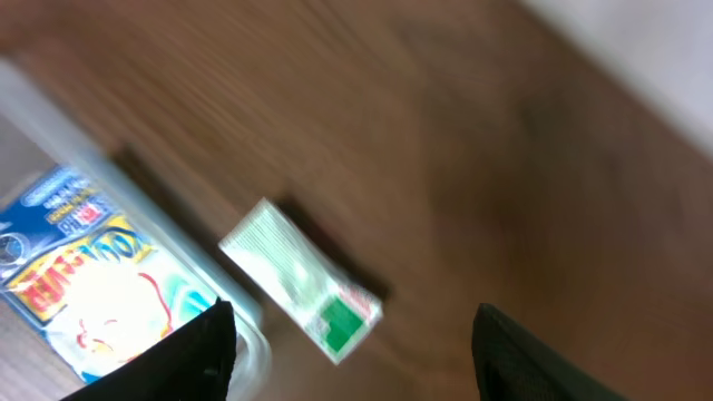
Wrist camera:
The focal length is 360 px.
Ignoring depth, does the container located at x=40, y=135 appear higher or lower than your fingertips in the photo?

Higher

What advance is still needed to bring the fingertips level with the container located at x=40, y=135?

About 19.7 centimetres

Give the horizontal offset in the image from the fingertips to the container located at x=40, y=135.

24.2 centimetres left

